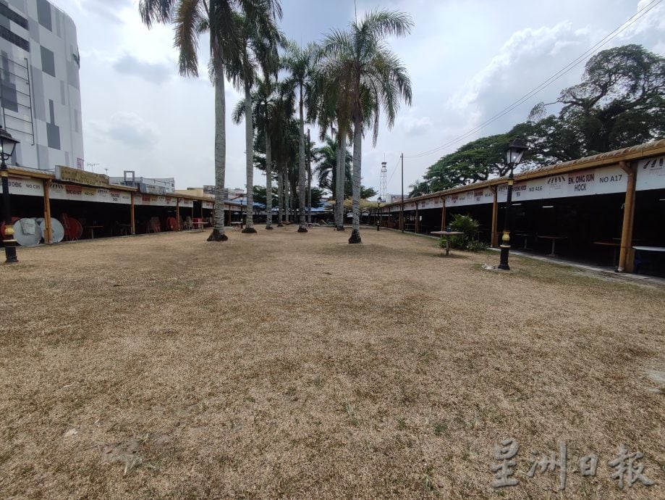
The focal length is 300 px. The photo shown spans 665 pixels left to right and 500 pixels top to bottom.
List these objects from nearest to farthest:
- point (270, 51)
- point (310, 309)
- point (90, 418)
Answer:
point (90, 418)
point (310, 309)
point (270, 51)

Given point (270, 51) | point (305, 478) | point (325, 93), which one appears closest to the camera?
point (305, 478)

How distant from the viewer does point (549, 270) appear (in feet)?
25.0

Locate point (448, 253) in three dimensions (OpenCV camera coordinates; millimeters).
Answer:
(3933, 111, 10312)

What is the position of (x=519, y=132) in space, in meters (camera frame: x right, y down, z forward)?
(18.59, -11.66, 30.11)

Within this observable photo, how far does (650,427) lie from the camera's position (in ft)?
6.53

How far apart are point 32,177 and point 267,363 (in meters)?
13.9

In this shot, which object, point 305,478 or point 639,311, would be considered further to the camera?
point 639,311

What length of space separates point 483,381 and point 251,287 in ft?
13.2

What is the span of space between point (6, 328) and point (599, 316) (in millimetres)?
7333

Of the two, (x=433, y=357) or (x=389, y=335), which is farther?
(x=389, y=335)

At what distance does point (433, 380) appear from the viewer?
252 cm

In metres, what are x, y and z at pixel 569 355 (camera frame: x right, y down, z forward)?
(2.34, 1.04, 3.00)

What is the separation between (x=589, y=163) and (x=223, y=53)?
1372 centimetres

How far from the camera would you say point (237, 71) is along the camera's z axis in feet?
48.3

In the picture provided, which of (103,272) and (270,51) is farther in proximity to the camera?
(270,51)

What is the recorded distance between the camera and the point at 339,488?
60.0 inches

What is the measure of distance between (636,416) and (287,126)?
26153 millimetres

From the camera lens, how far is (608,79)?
24.9 m

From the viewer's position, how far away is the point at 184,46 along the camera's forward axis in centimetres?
1214

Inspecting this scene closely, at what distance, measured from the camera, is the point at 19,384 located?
2338mm

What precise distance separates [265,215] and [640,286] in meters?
44.9

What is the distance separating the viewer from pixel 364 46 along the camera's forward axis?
1246 cm
